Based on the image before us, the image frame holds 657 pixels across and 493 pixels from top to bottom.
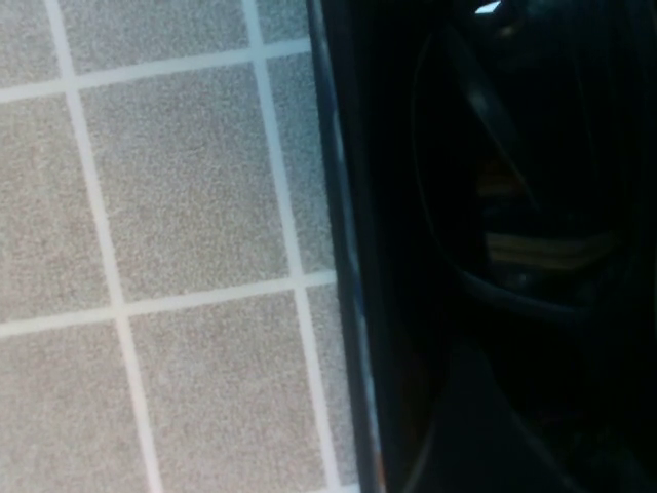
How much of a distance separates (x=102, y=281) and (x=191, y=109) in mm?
41

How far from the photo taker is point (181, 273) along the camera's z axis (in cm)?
13.3

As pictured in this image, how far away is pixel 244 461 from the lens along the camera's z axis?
0.138 metres

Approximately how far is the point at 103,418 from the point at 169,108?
2.71 inches

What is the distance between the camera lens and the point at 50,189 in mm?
130

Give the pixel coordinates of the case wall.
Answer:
[344, 257]

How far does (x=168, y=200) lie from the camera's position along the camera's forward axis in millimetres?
131

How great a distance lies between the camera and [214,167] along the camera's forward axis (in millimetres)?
130

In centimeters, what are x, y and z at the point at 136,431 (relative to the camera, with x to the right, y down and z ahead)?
(-4.1, 3.9, 13.7)

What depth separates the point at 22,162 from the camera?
13.0 cm

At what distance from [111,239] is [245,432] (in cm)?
5.1

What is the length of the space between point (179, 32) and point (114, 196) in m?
0.036

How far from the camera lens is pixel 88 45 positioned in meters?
0.127

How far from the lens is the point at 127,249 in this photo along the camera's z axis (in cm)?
13.2

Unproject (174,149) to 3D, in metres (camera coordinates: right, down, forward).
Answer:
(-0.030, -0.022, 0.129)
